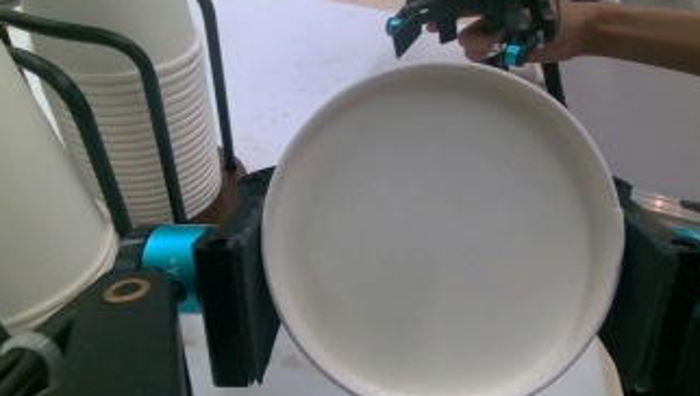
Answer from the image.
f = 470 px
Question: depth check: the spot at x=416, y=31 beyond the spot at x=527, y=384? (Y/N)
Answer: Y

Question: Estimate how far from the lens the spot at x=661, y=142 is. Report lengths in cm. Reply in plain English.
Answer: The distance from the camera to the spot at x=661, y=142 comes out to 166.0 cm.

Question: What's the camera's distance to the spot at x=298, y=364 (cm)? Reply in plain English.
Answer: The spot at x=298, y=364 lies at roughly 23.2 cm from the camera.

Question: In this picture, how far from the camera is the spot at x=405, y=257 (cm)? Reply in plain English.
Answer: Seen from the camera, the spot at x=405, y=257 lies at a depth of 8.0 cm.

Question: Guess how far the spot at x=75, y=66 is from the lens. Report lengths in cm. Reply in plain English.
Answer: The spot at x=75, y=66 lies at roughly 21.0 cm from the camera.

